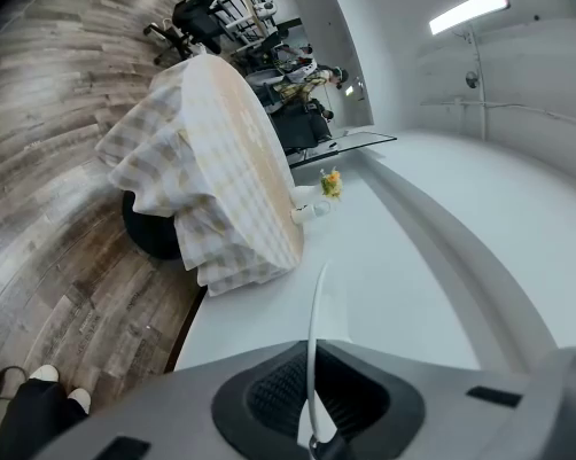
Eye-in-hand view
> Tell me the distance between the camera and the surface at 381,320.
A) 28.5 centimetres B) 49.2 centimetres
B)
> How far back from the lens is the surface at 205,197?
A) 188.9 centimetres B) 35.6 centimetres C) 62.1 centimetres D) 108.3 centimetres
B)
> Find the distance between the surface at 309,127 and the camera.
A) 29.7 centimetres B) 91.5 centimetres C) 52.2 centimetres D) 160.6 centimetres
D)
